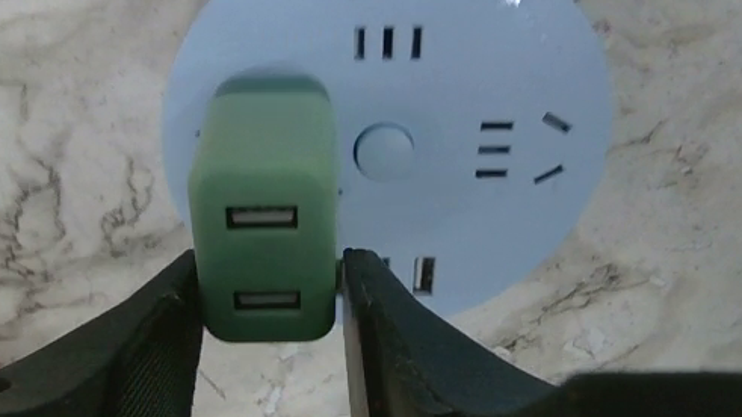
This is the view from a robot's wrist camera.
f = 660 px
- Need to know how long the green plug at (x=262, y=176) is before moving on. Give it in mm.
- Roughly 55 mm at its longest.
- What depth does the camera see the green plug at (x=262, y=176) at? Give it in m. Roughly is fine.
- Maybe 0.11 m.
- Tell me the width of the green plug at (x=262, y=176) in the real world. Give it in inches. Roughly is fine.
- Best guess: 1 in.
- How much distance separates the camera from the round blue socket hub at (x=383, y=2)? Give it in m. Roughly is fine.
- Approximately 0.14 m.
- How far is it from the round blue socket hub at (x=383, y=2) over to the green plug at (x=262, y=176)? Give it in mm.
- Best guess: 54 mm.
